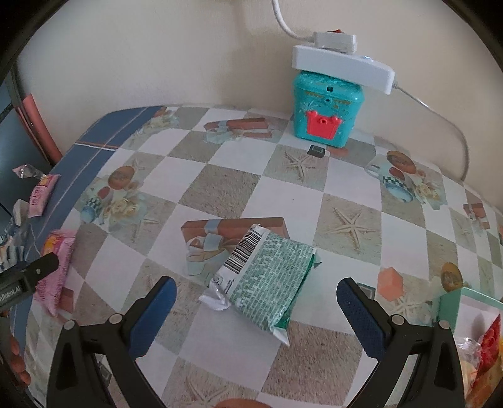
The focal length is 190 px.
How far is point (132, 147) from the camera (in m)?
0.25
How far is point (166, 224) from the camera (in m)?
0.17
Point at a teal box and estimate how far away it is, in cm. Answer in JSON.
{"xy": [327, 110], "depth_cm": 17.9}
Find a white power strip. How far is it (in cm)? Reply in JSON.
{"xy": [343, 66], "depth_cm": 13.7}
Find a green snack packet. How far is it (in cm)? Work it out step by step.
Position in the image: (264, 279)
Opposite edges: (223, 264), (297, 294)
Size in pixels = √((297 − 223)² + (294 − 264)²) = 80 px
Physical size ≈ 5.1 cm
Distance from the camera = focal length × physical size ÷ size in pixels = 190 × 5.1 ÷ 80 = 12.1 cm
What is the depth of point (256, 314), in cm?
10.6
